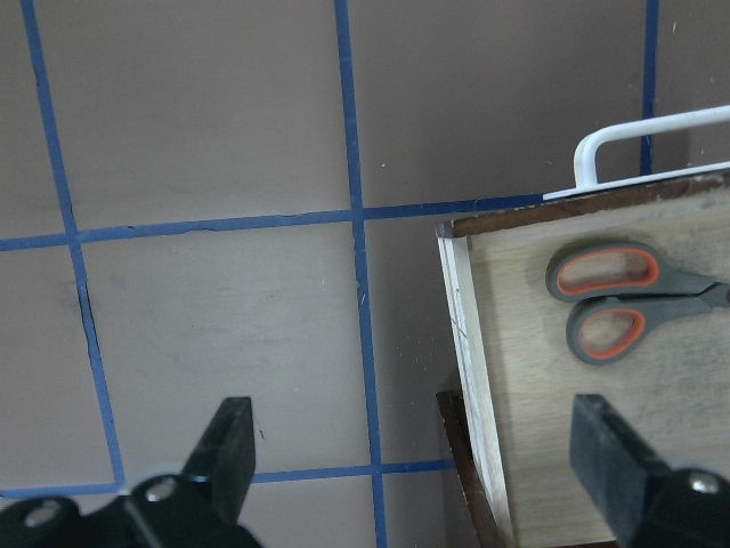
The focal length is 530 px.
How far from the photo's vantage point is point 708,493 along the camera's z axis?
0.094 metres

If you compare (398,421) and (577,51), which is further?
(398,421)

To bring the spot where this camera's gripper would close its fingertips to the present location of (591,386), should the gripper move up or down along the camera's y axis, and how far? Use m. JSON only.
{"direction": "down", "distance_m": 0.036}

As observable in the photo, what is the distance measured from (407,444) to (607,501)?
38.6 cm

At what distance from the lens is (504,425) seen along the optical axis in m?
0.353

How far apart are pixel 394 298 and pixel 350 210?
0.277 feet

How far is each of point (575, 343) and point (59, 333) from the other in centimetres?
42.1

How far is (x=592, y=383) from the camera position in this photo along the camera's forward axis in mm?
349

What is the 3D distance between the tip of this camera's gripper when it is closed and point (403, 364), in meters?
0.318

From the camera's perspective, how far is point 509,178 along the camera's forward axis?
0.440 meters

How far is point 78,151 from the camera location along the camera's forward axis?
43.1cm

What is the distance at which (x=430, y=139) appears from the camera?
1.420 ft

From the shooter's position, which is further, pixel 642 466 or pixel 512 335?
pixel 512 335

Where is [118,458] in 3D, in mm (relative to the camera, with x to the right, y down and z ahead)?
(-236, 171, 490)

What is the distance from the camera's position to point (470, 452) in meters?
0.381

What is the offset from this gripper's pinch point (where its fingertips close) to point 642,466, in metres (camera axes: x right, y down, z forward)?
(0.043, 0.000, -0.052)

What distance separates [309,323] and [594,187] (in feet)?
0.869

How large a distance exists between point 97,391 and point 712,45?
1.941 ft

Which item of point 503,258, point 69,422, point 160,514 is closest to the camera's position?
point 160,514

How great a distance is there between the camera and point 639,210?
304 mm

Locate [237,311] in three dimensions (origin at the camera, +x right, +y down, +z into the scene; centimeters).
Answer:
(-11.8, 3.3, 46.2)

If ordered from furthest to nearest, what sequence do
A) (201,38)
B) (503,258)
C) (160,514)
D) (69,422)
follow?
(69,422) → (201,38) → (503,258) → (160,514)

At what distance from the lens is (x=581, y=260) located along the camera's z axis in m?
0.344

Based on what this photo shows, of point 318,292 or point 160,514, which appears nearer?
point 160,514

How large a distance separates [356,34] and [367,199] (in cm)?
12.8

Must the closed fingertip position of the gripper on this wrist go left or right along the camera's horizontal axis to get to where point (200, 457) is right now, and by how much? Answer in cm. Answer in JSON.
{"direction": "left", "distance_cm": 4.8}

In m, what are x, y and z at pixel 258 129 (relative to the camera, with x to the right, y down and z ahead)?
(-0.093, -0.115, 0.430)
